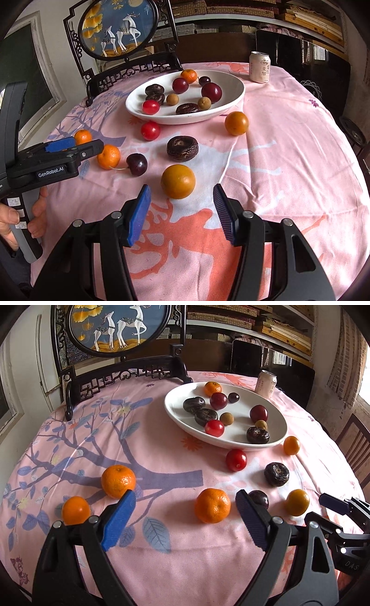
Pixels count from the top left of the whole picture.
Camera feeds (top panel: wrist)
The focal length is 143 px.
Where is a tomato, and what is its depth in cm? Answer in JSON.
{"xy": [151, 131], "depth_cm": 21.5}
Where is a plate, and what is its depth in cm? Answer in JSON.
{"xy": [233, 102], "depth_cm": 20.5}
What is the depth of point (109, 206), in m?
0.156
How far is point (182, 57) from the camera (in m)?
1.016
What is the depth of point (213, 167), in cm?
17.3
